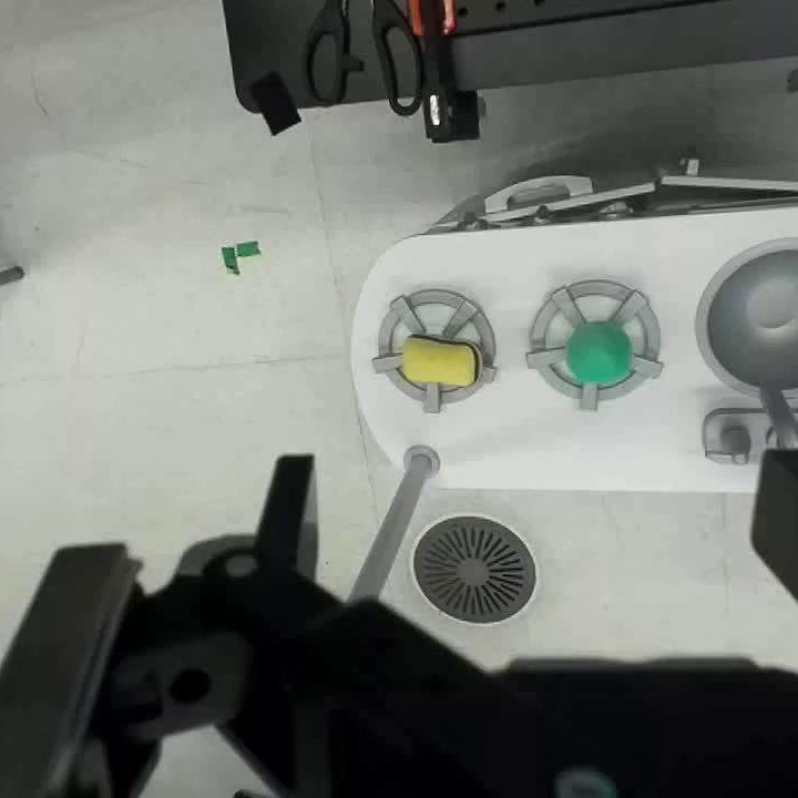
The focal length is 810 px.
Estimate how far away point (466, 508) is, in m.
1.513
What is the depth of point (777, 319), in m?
0.831
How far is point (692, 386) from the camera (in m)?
0.869
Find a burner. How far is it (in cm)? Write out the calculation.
Pixel: (594, 295)
Edge pixels: (536, 368), (650, 311)
Size in pixels = sqrt((650 - 536)^2 + (368 - 311)^2) = 127 px
True size ≈ 13.3 cm
Depth = focal length * true size / size in pixels = 810 * 13.3 / 127 = 84.8 cm
